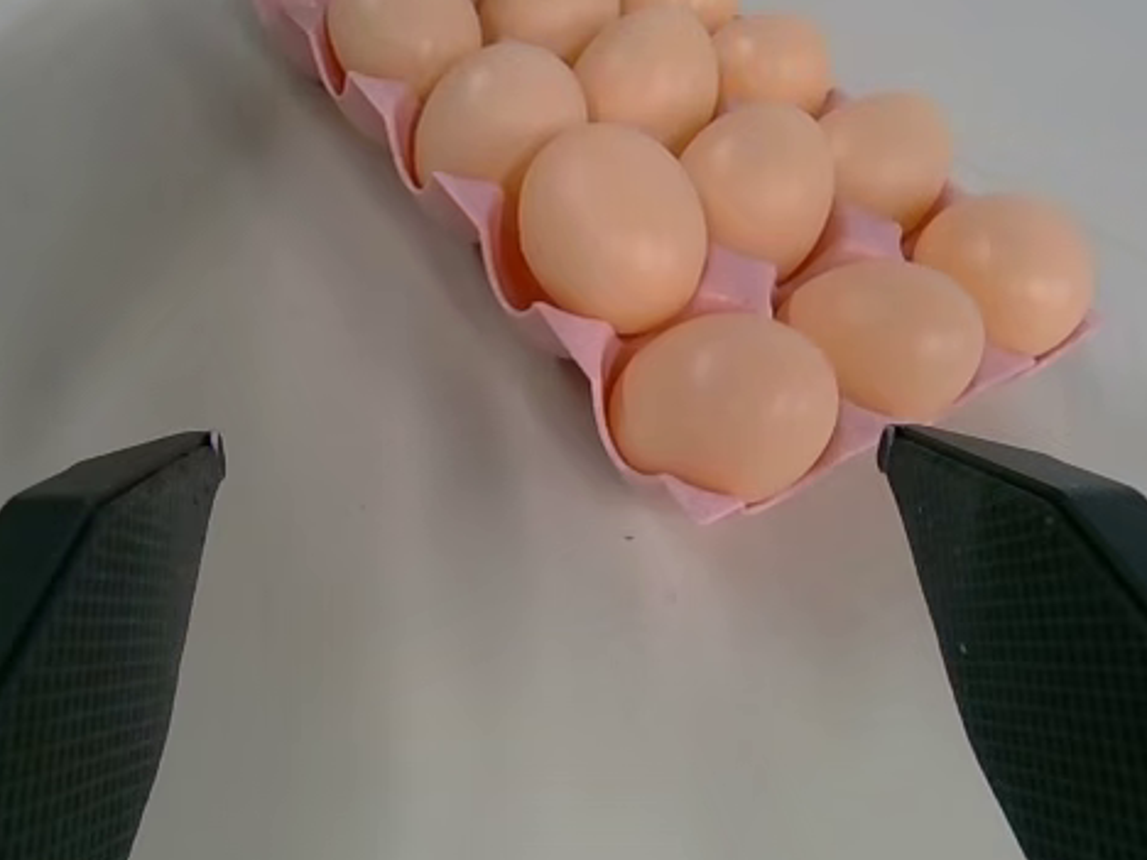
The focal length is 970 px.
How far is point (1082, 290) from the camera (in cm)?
23.1
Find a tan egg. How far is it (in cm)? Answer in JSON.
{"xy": [726, 400], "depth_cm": 18.7}
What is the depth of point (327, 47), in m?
0.270
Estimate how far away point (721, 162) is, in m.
0.233
